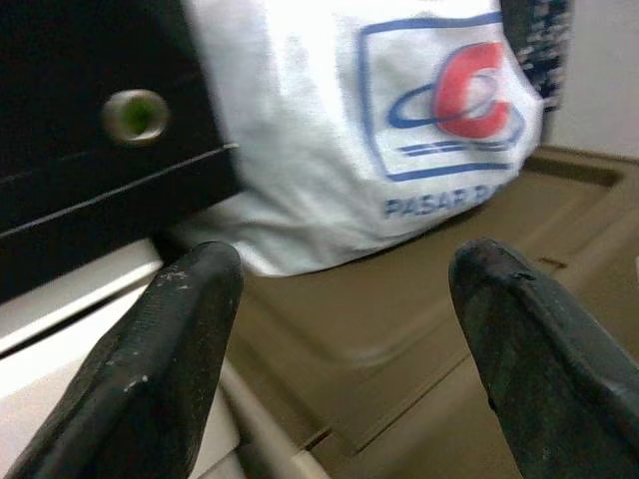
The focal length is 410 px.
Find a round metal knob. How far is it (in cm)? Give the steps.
Position in the image: (133, 114)
Edges: (102, 117), (169, 117)
Size in pixels = 169 - 102 = 67 px
Real size ≈ 3.1 cm
Depth = focal length × real size / size in pixels = 410 × 3.1 / 67 = 19.0 cm
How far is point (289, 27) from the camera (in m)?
0.244
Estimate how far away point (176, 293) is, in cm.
6.9
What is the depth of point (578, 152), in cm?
39.1
